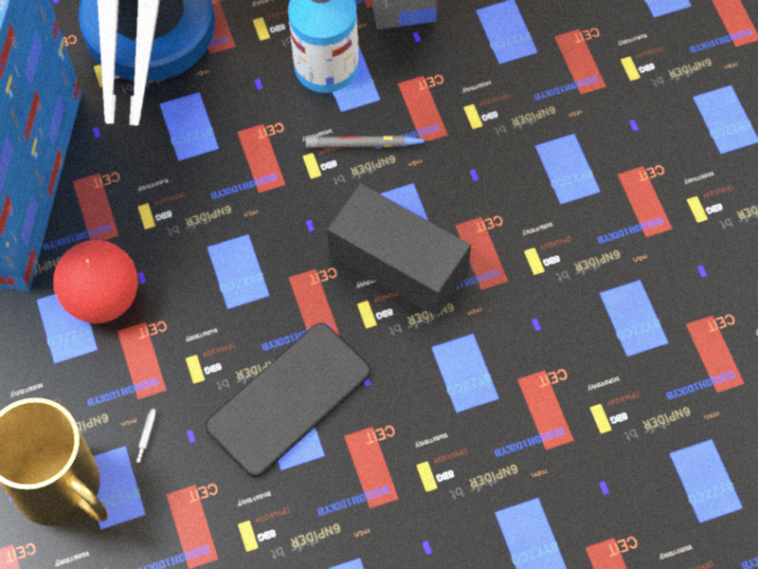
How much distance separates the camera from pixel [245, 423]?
About 1.55 m.
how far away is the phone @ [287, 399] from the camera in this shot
About 1.56 m.
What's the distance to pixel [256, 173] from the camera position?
About 1.67 m.
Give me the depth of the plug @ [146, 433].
About 1.54 m.
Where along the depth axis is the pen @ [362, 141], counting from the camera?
About 1.67 m.
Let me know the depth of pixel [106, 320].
About 1.57 m.
